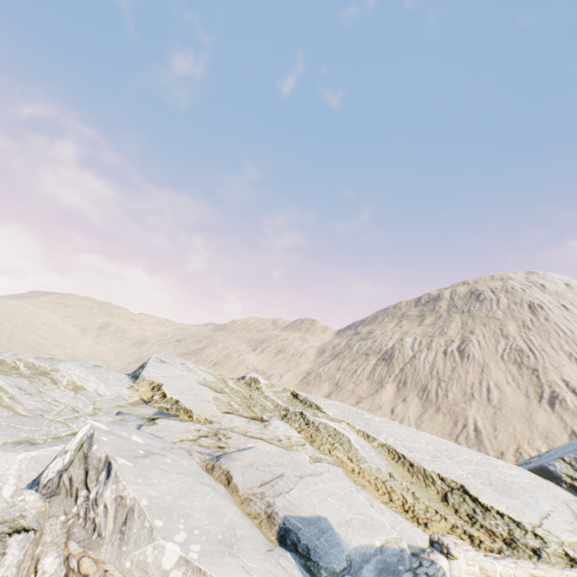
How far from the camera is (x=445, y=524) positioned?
9531 mm

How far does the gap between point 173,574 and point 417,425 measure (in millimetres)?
43644

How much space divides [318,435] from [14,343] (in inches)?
2544

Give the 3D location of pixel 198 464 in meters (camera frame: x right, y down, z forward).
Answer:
(-2.09, 4.11, 6.73)

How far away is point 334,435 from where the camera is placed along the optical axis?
39.5 feet

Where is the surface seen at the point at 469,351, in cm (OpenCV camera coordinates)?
(3266, 1132, 5212)

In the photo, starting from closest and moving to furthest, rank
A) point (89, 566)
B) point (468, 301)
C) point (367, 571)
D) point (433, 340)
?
point (89, 566)
point (367, 571)
point (433, 340)
point (468, 301)

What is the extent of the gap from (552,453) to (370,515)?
57.1 ft

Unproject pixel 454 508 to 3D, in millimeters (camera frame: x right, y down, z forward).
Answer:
(5784, 7665, 10031)

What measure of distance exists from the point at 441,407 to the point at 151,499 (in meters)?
46.8

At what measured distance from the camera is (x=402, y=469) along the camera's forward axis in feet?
37.1

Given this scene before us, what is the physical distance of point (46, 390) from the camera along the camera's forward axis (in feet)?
33.8

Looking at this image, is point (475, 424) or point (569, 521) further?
point (475, 424)

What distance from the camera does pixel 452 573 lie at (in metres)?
5.65

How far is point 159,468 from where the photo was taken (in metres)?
5.38

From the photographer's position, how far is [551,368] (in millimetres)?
43938

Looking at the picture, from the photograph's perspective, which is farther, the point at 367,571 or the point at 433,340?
the point at 433,340

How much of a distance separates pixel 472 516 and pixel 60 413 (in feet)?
45.8

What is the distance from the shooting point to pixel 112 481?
467 cm

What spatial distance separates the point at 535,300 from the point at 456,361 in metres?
27.7

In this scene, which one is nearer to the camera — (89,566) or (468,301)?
(89,566)

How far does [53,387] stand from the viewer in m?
10.7

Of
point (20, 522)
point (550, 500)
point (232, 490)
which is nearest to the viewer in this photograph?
point (20, 522)
